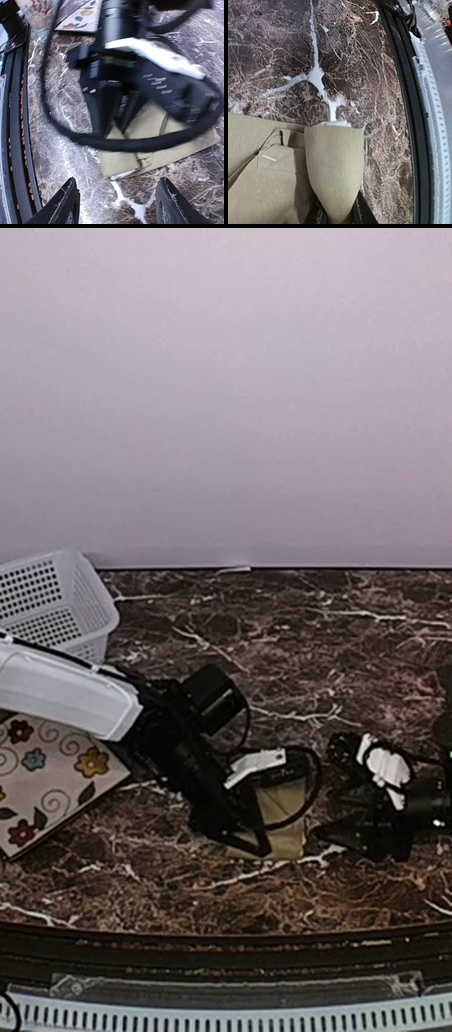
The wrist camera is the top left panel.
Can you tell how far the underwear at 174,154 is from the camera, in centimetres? 17.6 cm
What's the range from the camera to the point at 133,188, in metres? 0.167 m
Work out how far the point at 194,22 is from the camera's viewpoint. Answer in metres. 0.322 m
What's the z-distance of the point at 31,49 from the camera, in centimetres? 34.3 cm
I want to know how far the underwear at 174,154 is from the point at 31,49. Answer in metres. 0.380 m
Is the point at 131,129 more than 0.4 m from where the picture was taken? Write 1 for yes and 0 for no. 0
